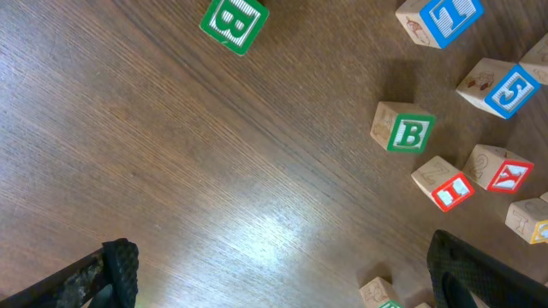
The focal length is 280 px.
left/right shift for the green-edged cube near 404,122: 9.3 centimeters right
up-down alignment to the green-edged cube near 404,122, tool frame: 0.6 centimeters up
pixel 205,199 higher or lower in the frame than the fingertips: higher
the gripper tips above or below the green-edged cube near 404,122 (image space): below
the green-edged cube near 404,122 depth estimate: 19.6 centimeters
